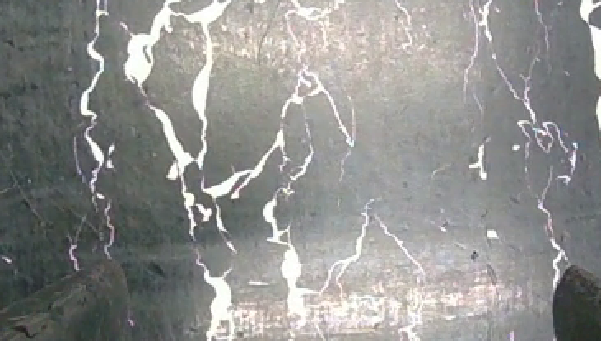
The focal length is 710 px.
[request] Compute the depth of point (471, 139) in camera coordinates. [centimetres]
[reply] 33.2
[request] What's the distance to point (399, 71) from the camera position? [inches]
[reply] 12.8
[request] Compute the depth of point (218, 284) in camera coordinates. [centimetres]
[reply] 31.5
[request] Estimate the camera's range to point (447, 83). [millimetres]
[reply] 329
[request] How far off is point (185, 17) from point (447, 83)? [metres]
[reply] 0.121
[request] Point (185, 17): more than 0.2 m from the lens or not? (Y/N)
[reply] Y.
